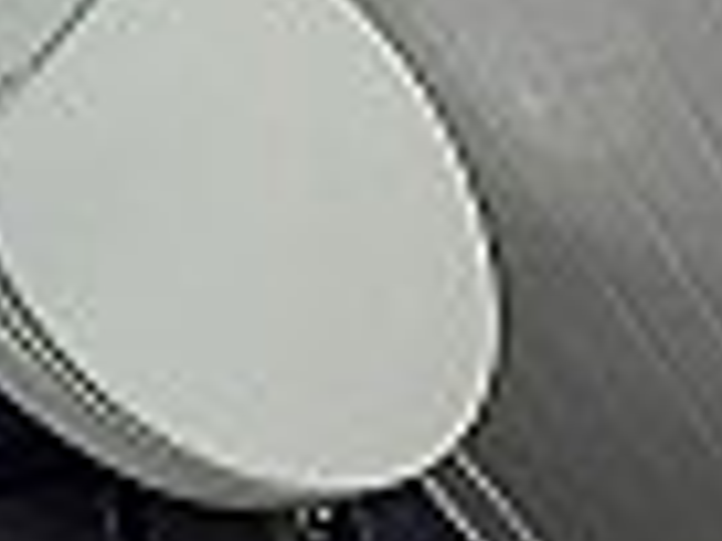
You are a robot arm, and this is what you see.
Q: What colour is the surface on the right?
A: grey
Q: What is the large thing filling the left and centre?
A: It is a smooth, pale object with a rounded edge, but exactly what it is isn't clear.
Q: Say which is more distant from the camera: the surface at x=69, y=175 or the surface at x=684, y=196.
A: The surface at x=684, y=196
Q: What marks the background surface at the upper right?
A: thin lines, like planks or tiles
